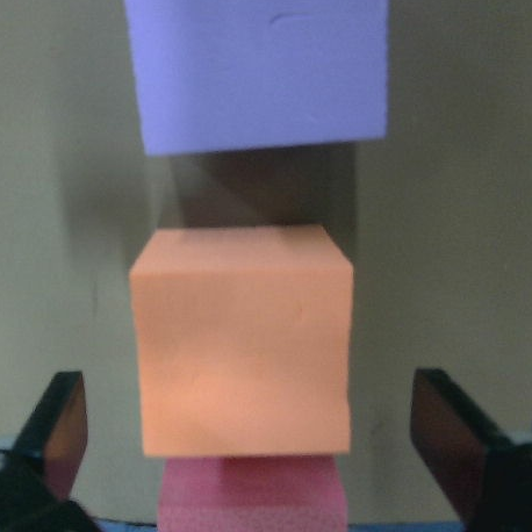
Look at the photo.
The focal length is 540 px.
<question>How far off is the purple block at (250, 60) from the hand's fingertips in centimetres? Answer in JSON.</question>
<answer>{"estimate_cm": 8.9}</answer>
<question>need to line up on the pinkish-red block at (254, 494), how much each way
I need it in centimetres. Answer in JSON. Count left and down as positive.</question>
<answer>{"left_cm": -0.3, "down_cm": 4.4}</answer>
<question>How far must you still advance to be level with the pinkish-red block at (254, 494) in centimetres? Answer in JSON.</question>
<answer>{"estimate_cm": 1.0}</answer>
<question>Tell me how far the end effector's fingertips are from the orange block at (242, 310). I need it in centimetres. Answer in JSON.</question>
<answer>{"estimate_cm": 2.6}</answer>
